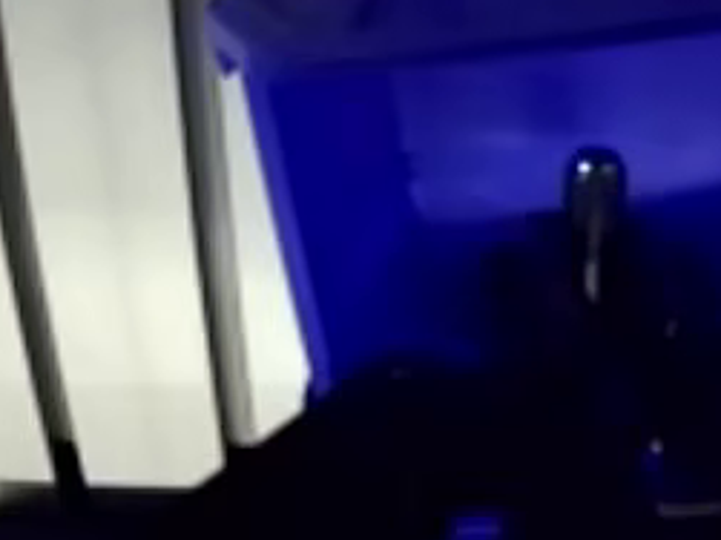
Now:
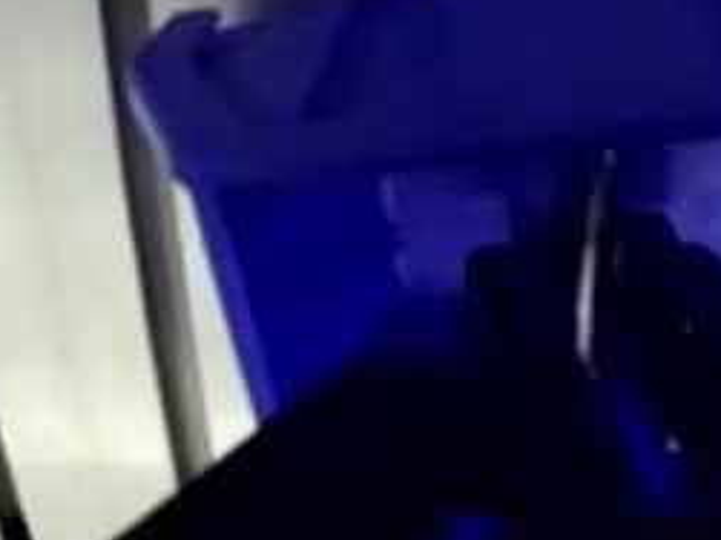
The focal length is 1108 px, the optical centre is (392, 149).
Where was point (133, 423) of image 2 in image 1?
[179, 347]
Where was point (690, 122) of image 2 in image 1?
[638, 24]
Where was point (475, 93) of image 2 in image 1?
[480, 13]
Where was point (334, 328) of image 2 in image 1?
[360, 233]
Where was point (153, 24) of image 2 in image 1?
out of view
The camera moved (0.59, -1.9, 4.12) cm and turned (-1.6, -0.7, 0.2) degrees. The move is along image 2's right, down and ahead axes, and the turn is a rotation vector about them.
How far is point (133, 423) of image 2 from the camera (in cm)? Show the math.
Same point in image 1: (179, 347)
Lens distortion: too large to triangulate
Depth by eye ≈ 22.6 cm
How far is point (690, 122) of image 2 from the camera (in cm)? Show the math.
Same point in image 1: (638, 24)
Lens distortion: too large to triangulate
Depth by eye ≈ 10.9 cm
